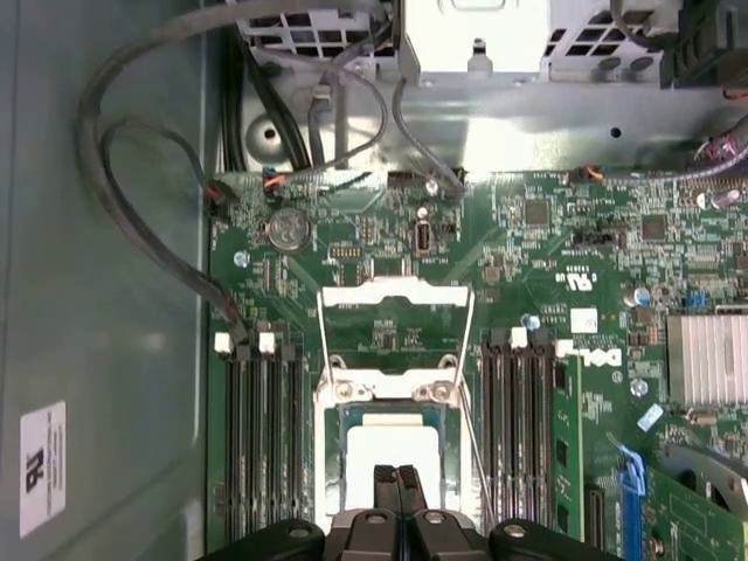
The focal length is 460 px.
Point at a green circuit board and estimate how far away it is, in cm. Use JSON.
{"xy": [554, 251], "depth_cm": 22.8}
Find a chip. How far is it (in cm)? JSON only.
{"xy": [652, 222], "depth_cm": 22.7}
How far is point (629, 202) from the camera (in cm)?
22.8
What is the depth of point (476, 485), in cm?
22.0
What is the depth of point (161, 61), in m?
0.185
